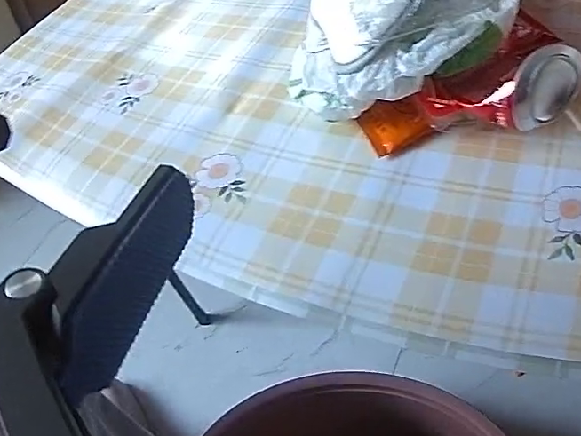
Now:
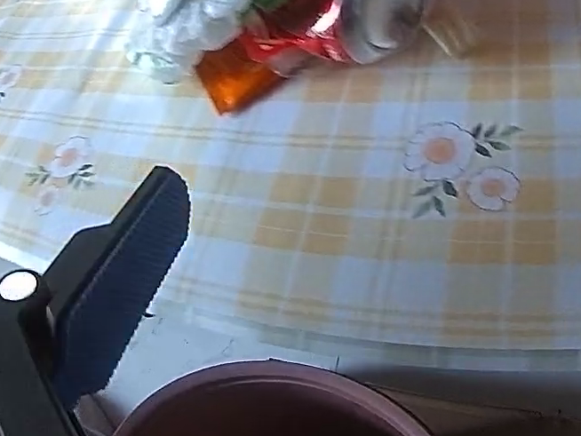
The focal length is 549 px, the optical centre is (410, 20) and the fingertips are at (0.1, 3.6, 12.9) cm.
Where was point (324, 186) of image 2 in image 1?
[474, 226]
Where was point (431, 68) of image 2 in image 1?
[565, 141]
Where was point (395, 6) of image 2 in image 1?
[557, 89]
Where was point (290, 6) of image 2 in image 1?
[460, 75]
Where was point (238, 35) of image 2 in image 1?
[415, 93]
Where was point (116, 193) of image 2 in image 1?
[270, 210]
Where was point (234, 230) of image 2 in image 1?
[392, 255]
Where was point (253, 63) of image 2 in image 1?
[415, 116]
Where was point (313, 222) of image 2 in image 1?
[464, 255]
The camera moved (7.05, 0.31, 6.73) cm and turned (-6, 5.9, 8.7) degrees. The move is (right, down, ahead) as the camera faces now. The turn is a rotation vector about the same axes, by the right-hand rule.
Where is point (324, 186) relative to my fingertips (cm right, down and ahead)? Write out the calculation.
Same point in image 1: (474, 226)
Lens distortion: too large to triangulate
Depth by eye ≈ 29.1 cm
Right of the camera ≈ -4.7 cm
Down from the camera ≈ 9.2 cm
Offset = (right, down, depth) - fingertips = (-4.7, 9.2, 29.1) - (0.1, 3.6, 12.9) = (-4.8, 5.6, 16.2) cm
Is that point where the fingertips would close? no
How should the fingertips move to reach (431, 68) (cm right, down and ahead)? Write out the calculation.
Same point in image 1: (565, 141)
Lens distortion: too large to triangulate
Depth by eye ≈ 34.7 cm
Right of the camera = (x - centre x) * depth / focal length = (431 - 410) * 34.7 / 549 = 1.3 cm
Down from the camera = (y - centre y) * depth / focal length = (68 - 20) * 34.7 / 549 = 3.0 cm
Offset = (right, down, depth) - fingertips = (1.3, 3.0, 34.7) - (0.1, 3.6, 12.9) = (1.2, -0.6, 21.8) cm
Is that point where the fingertips would close? no
